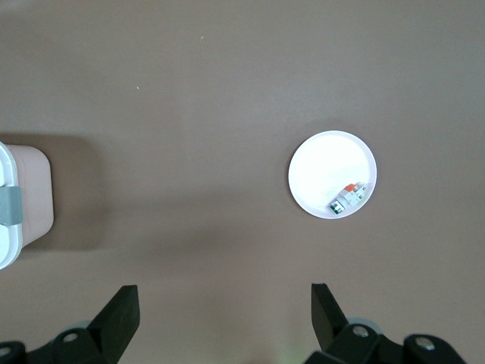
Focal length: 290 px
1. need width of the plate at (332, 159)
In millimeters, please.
I'd put it at 182 mm.
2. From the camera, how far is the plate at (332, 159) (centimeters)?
Its depth is about 61.5 cm.
